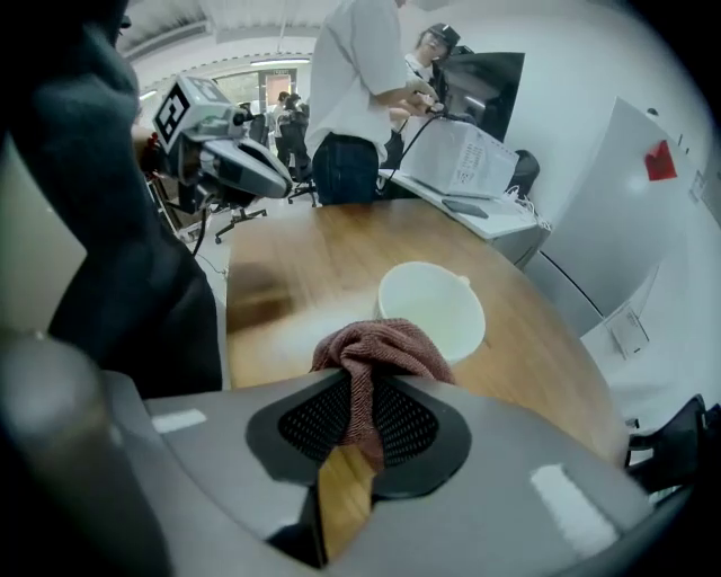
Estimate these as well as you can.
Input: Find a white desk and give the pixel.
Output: x=474, y=210
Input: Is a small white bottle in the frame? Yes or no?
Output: no
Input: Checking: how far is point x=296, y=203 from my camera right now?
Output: Relative to the camera, point x=296, y=203 sits at a depth of 78.3 inches.
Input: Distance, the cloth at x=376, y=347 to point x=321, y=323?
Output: The distance from the cloth at x=376, y=347 to point x=321, y=323 is 5.0 inches.
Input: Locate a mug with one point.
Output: x=435, y=308
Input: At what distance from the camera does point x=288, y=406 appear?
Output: From the lens, point x=288, y=406 is about 2.2 inches away.
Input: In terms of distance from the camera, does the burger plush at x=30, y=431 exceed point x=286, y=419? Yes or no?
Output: I don't see the burger plush anywhere in the frame.
